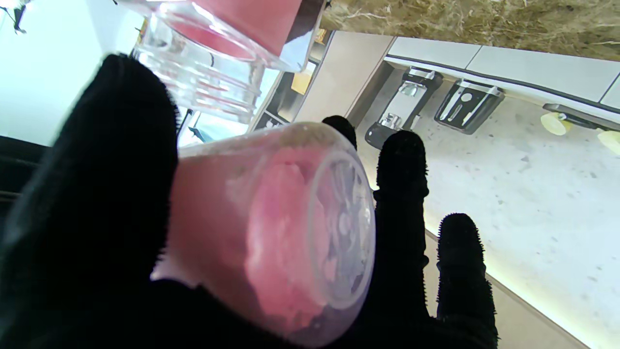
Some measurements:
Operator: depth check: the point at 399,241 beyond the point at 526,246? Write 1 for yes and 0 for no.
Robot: 0
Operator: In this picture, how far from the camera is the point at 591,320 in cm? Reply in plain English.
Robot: Roughly 35.5cm.
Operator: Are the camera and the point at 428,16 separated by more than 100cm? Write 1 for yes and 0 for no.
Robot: 0
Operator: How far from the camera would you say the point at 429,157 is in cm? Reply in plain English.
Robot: I'd say 56.2cm.
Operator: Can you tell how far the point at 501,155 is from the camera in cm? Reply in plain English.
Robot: It's roughly 48.3cm from the lens.
